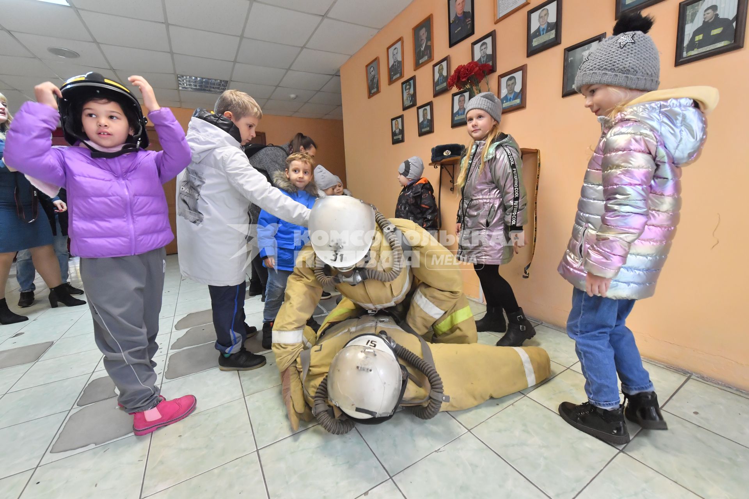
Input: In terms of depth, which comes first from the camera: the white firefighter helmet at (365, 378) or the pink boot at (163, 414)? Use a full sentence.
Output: The nearer to the camera, of the white firefighter helmet at (365, 378) and the pink boot at (163, 414), is the white firefighter helmet.
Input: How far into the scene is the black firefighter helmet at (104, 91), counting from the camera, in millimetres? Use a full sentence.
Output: The range from the camera to the black firefighter helmet at (104, 91) is 992 millimetres.
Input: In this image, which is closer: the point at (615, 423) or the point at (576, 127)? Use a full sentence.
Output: In the depth comparison of the point at (615, 423) and the point at (576, 127), the closer one is the point at (615, 423).
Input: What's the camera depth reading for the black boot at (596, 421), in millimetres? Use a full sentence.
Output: The range from the camera to the black boot at (596, 421) is 1043 millimetres.
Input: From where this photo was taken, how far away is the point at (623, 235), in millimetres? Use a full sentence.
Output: The point at (623, 235) lies at roughly 859 millimetres from the camera.
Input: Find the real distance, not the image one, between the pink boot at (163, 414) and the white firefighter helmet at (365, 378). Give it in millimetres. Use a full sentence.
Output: In the real scene, the pink boot at (163, 414) and the white firefighter helmet at (365, 378) are separated by 716 millimetres, point to point.
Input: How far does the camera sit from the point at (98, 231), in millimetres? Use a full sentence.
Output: The point at (98, 231) sits 1009 millimetres from the camera.
